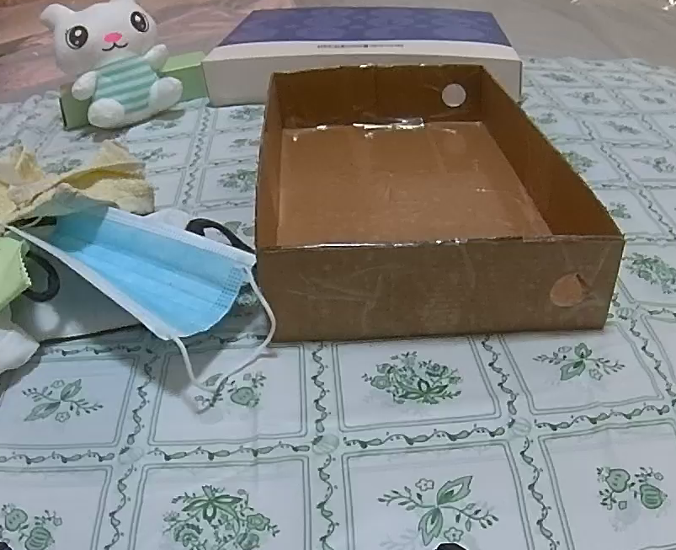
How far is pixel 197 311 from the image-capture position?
360 mm

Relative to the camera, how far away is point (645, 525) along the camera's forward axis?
0.256 meters

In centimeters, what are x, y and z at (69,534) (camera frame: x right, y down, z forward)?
(-12.5, 12.1, 25.9)

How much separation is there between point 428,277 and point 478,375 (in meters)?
0.060

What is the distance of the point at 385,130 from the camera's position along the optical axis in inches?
24.40

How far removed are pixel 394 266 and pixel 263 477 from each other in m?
0.132

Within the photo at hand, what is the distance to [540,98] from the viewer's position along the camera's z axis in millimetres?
693

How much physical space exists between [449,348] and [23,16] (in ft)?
6.363

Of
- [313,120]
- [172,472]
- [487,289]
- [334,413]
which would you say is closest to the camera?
[172,472]

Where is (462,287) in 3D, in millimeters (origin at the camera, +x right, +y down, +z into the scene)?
(70, 5, 350)

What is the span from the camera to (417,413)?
1.041ft

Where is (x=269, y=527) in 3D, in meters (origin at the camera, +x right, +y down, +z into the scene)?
(-0.029, 0.112, 0.264)

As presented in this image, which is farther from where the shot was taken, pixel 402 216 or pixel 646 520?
pixel 402 216

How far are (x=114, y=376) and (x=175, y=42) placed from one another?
2.648 ft

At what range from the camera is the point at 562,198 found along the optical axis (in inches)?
17.00

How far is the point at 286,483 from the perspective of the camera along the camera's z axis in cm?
28.4

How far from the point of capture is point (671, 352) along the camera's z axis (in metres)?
0.351

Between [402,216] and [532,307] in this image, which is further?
[402,216]

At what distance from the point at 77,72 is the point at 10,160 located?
18.6cm

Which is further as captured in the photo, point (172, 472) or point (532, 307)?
point (532, 307)

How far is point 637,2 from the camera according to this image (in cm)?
129.1

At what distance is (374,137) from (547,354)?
31.8cm

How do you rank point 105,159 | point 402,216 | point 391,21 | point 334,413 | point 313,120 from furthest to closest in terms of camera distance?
point 391,21
point 313,120
point 105,159
point 402,216
point 334,413
